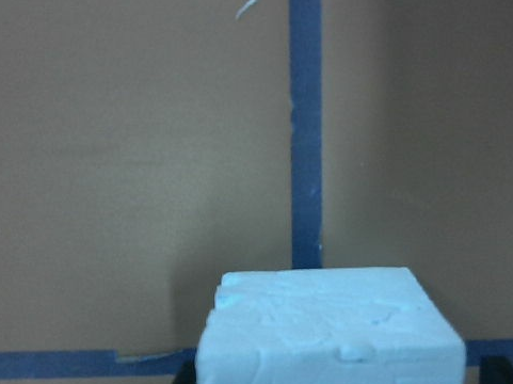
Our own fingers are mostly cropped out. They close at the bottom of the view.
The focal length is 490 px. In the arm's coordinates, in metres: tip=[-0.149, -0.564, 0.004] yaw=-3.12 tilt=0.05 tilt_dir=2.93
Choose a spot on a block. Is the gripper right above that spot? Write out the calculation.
Block: pixel (327, 360)
Where the gripper would land: (338, 358)
Gap right in the picture ≈ -0.008 m
Gap up in the picture ≈ 0.028 m
Picture right, in the arm's axes = (cos(yaw), sin(yaw)) = (cos(-3.12), sin(-3.12)) = (-1.000, -0.022)
Picture up, in the arm's axes = (-sin(yaw), cos(yaw)) = (0.022, -1.000)
Move = gap right × picture right + gap up × picture up = -0.008 × (-1.000, -0.022) + 0.028 × (0.022, -1.000) = (0.009, -0.028) m
Target = tip + move = (-0.149, -0.564) + (0.009, -0.028) = (-0.140, -0.592) m
Length of the move = √(0.009² + (-0.028)²) = 0.029 m
Lined up (within 0.02 m)? 0.029 ≥ 0.02, so no
